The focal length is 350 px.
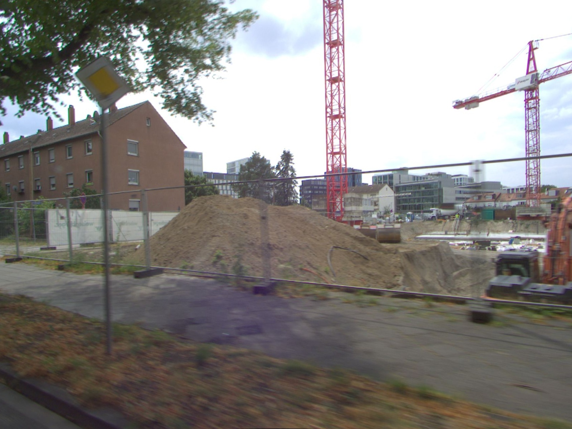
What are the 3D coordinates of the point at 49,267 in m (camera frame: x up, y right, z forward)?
(-1.50, -6.99, 10.13)

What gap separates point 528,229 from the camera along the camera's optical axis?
59612 mm

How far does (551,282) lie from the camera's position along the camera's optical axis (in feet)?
38.5

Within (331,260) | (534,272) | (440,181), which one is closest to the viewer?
(440,181)

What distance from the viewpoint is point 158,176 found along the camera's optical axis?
36.0 m

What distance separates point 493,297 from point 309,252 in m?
7.09

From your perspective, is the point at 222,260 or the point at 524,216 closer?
the point at 222,260

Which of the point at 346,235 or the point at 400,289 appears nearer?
the point at 400,289

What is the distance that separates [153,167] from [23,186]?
57.8 ft

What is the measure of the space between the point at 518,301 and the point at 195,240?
1094 cm

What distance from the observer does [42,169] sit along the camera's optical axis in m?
37.3

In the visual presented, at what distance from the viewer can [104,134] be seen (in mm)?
3618

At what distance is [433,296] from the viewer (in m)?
18.3

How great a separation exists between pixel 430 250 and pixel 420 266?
2.08 metres

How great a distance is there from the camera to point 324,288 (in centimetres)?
1335

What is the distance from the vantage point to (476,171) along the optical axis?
4.66 metres

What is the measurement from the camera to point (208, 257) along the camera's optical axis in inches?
502

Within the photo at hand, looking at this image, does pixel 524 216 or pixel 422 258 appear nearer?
pixel 422 258

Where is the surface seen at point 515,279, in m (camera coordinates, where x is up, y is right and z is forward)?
(-1.82, 6.64, 10.34)

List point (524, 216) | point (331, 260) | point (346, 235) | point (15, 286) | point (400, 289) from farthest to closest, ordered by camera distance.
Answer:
1. point (524, 216)
2. point (346, 235)
3. point (331, 260)
4. point (400, 289)
5. point (15, 286)

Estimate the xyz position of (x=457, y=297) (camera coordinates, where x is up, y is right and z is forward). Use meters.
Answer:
(-4.38, 9.38, 19.48)

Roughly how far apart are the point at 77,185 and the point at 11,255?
23.7 metres

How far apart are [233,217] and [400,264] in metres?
8.27
